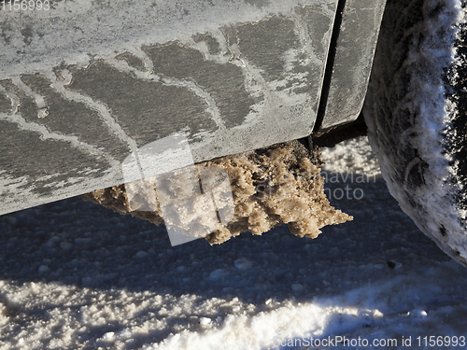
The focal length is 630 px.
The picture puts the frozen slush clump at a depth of 951 millimeters.
